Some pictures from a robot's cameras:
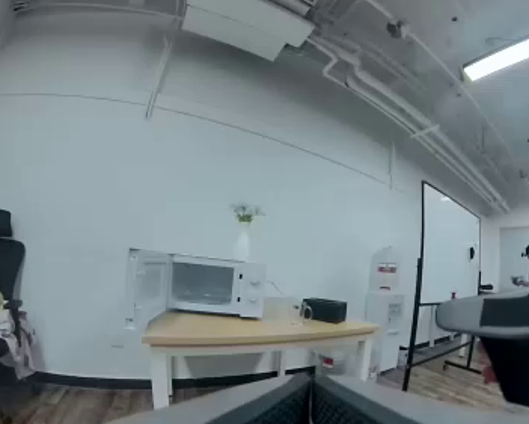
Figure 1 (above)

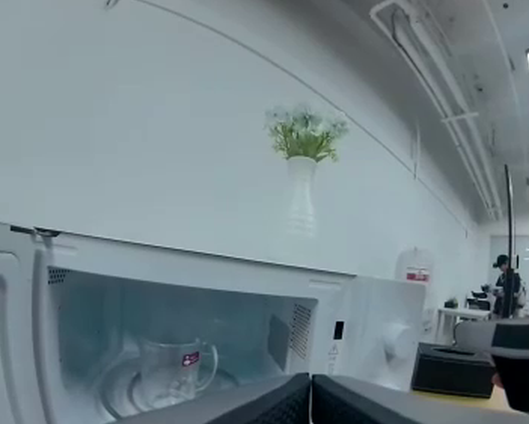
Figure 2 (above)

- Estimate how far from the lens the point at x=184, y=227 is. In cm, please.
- roughly 91 centimeters
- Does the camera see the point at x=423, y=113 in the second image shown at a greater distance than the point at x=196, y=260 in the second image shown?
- yes
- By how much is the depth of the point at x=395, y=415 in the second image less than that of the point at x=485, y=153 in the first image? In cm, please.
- 300 centimeters
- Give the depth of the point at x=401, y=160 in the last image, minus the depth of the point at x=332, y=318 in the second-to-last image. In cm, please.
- 100 centimeters
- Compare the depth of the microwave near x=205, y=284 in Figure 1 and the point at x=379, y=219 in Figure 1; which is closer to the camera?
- the microwave near x=205, y=284 in Figure 1
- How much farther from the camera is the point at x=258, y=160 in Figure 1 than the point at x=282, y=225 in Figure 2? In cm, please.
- 166 centimeters
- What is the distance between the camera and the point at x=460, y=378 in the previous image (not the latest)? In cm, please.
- roughly 141 centimeters
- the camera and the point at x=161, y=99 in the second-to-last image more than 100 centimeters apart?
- yes
